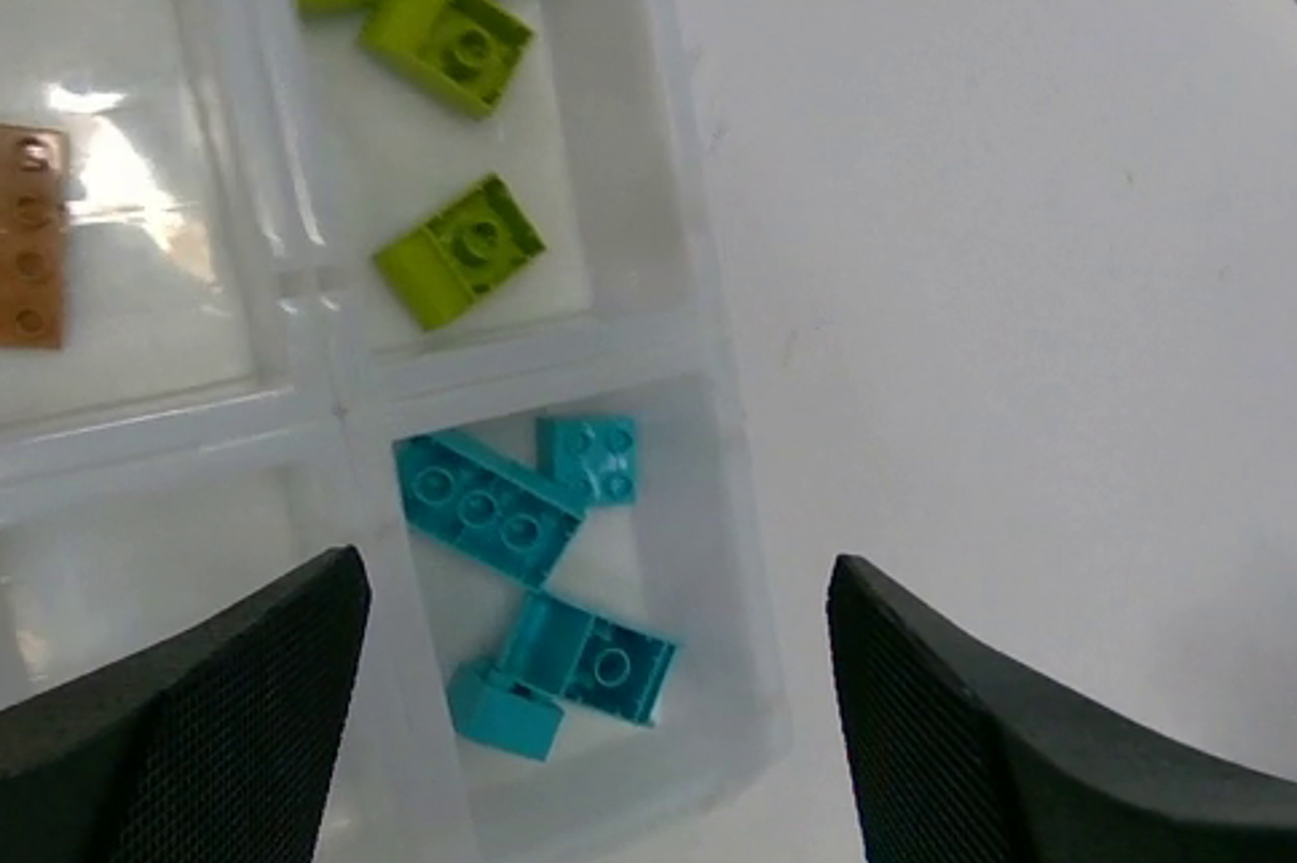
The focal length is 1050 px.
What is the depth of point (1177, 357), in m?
0.527
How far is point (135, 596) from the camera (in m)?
0.335
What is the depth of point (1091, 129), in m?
0.490
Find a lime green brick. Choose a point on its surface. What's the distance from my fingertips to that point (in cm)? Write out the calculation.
Where the fingertips would meet: pixel (592, 568), depth: about 14.9 cm
Lime green brick: pixel (481, 242), depth: about 36.0 cm
Forward = object depth - fingertip depth = 36.0 - 14.9 = 21.1 cm
Right of the fingertips: about -4.7 cm
Down from the fingertips: about -8.7 cm
Straight-line distance = sqrt(forward^2 + right^2 + down^2) = sqrt(21.1^2 + (-4.7)^2 + (-8.7)^2) = 23.3 cm
